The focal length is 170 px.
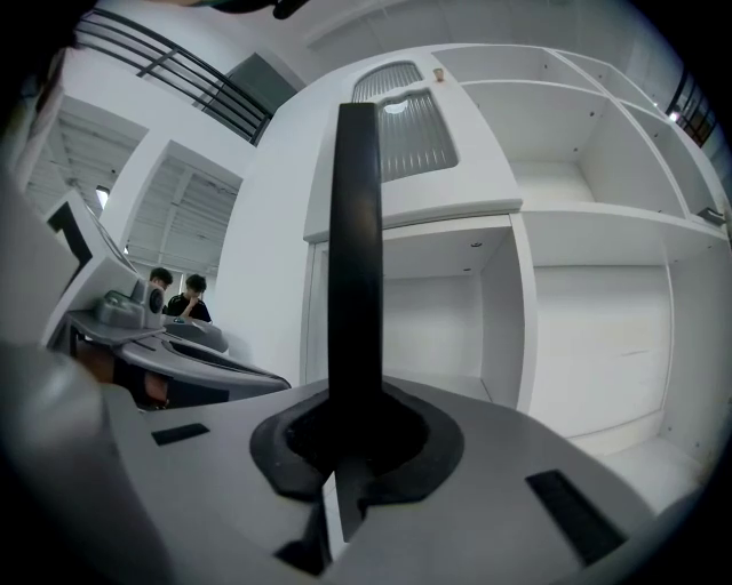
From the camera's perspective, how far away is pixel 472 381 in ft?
0.986

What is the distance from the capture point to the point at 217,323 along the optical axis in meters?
0.986

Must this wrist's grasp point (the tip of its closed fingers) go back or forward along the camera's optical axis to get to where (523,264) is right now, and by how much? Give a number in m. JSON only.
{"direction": "forward", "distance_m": 0.034}

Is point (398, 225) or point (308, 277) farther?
point (308, 277)

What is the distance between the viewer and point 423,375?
362mm

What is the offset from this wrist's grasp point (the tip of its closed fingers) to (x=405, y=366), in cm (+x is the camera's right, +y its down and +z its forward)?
(10.4, 13.7, 29.4)

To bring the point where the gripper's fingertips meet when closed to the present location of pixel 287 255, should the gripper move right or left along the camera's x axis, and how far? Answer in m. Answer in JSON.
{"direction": "left", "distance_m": 0.342}

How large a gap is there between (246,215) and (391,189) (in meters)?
1.281

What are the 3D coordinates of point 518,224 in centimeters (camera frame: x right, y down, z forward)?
(16.6, -7.1, 14.5)

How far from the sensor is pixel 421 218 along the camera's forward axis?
19.4 centimetres

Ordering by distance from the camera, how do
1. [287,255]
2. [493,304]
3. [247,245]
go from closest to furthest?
[493,304]
[287,255]
[247,245]

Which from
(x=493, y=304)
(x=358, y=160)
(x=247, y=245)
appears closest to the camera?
(x=358, y=160)

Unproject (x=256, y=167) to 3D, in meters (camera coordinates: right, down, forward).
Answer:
(-0.969, -1.086, 1.189)

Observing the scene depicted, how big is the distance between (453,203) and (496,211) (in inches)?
2.03

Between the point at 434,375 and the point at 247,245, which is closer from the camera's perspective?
the point at 434,375

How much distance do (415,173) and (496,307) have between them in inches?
9.09

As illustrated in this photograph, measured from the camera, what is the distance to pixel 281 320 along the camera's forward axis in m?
0.669

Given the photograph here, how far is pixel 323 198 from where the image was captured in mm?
256

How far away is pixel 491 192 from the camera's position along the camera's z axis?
14.7 cm

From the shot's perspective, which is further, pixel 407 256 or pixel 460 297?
pixel 460 297

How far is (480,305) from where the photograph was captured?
0.342 meters

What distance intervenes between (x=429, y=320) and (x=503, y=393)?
23.7cm

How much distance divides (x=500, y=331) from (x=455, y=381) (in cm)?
16.5

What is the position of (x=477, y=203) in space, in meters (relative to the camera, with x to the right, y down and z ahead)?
(0.119, -0.092, 0.155)

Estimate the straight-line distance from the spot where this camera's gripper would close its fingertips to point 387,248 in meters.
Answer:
0.181

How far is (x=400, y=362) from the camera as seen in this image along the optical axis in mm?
408

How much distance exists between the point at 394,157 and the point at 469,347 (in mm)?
394
